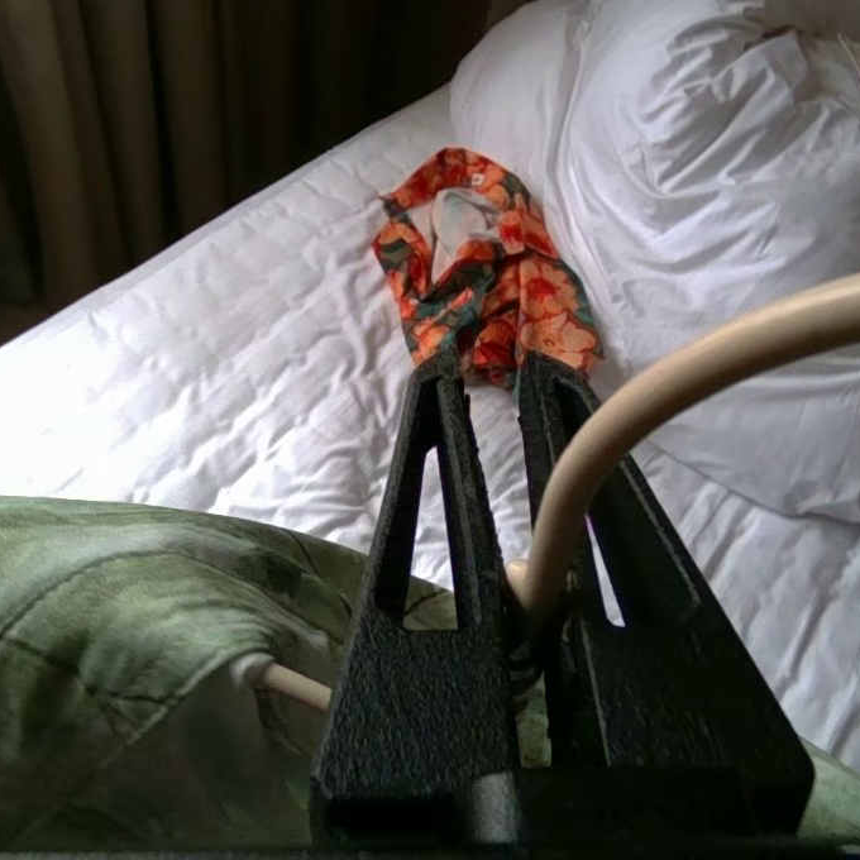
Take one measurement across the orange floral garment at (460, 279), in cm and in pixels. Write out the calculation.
Physical size ≈ 22.3 cm
Opposite edges: (397, 303), (553, 246)
Size in the image = √((553 − 397)² + (303 − 246)²) = 166 px
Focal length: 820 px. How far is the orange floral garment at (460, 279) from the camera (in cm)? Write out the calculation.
Distance = focal length × physical size ÷ size in the image = 820 × 22.3 ÷ 166 = 110.2 cm
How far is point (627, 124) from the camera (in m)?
0.992
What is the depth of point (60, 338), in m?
1.011
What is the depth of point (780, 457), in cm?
96.0
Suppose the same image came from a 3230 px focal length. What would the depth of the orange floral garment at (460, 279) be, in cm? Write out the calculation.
Distance = focal length × physical size ÷ size in the image = 3230 × 22.3 ÷ 166 = 433.9 cm
